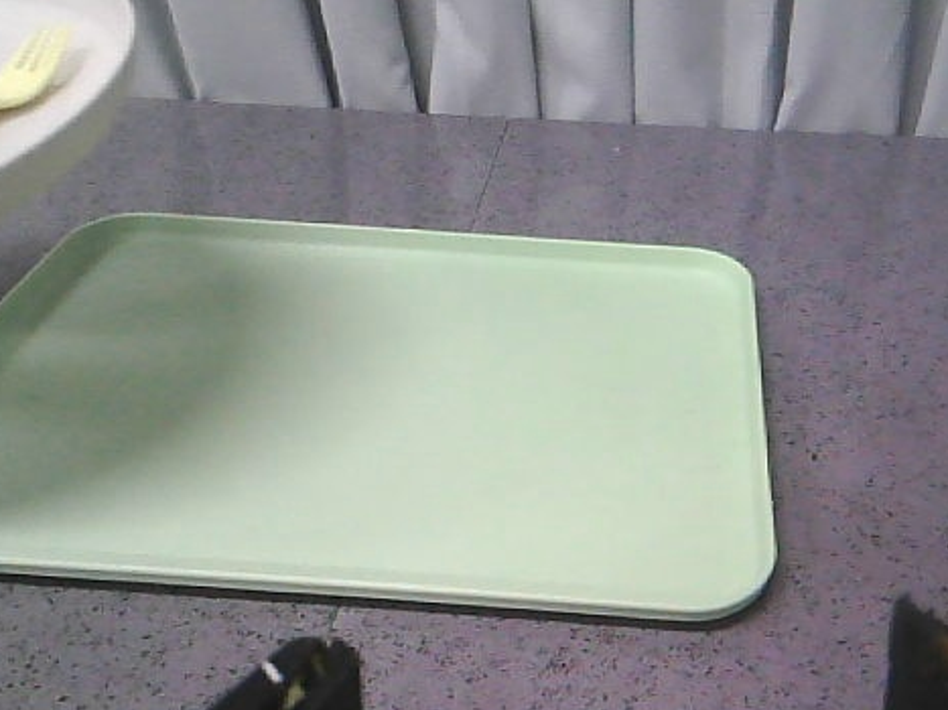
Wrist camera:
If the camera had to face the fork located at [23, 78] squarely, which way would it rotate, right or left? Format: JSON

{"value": "left"}

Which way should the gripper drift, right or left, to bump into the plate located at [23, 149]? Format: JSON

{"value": "left"}

